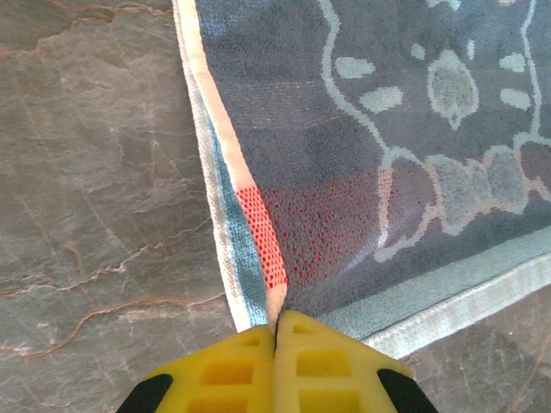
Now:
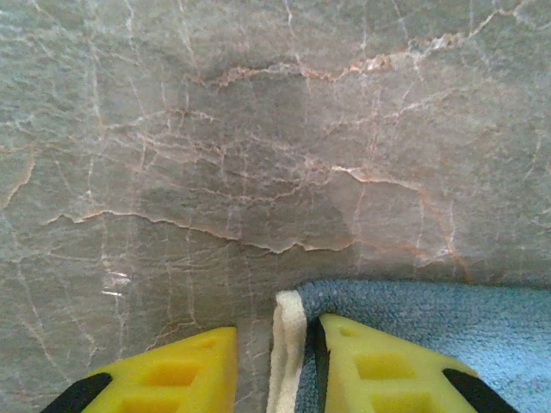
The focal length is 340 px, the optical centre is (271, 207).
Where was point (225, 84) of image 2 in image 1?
out of view
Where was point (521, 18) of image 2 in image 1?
out of view
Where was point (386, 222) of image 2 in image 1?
out of view
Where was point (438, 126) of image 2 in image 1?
out of view
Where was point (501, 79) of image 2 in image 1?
out of view
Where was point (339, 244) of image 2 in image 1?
out of view
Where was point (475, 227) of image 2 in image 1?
out of view
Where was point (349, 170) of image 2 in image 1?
out of view
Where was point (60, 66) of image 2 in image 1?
out of view
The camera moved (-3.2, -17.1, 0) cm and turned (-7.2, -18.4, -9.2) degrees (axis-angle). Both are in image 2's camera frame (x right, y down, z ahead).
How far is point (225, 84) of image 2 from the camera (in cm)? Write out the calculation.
In image 1: out of view, so can't triangulate
Depth ≈ 7.5 cm
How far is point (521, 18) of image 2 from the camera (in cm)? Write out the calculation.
In image 1: out of view, so can't triangulate
Depth ≈ 7.7 cm
